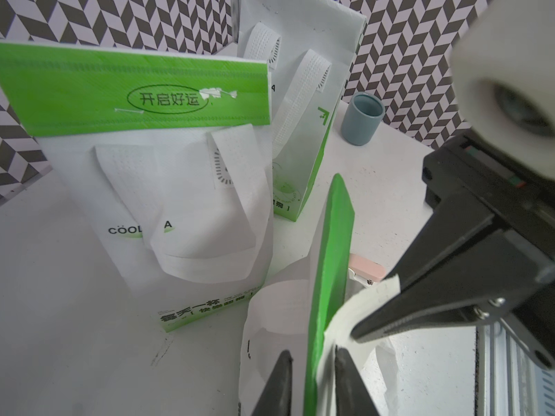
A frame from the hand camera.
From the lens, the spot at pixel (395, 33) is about 50 centimeters away.
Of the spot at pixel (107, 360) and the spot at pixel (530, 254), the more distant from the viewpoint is the spot at pixel (107, 360).
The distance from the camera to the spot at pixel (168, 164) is 14 centimeters.
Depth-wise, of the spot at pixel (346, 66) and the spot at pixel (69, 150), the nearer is the spot at pixel (69, 150).
